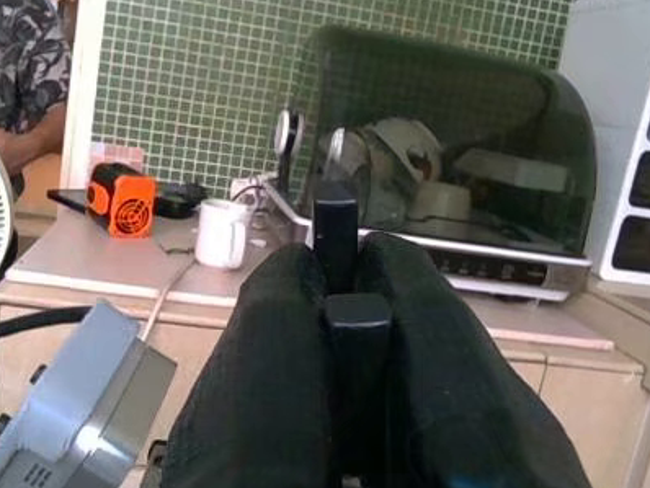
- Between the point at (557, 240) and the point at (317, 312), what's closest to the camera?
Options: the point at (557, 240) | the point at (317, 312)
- the point at (317, 312)
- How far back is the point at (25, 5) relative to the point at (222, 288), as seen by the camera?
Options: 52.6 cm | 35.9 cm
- 52.6 cm
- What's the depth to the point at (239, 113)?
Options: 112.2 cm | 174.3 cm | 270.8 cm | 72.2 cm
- 112.2 cm
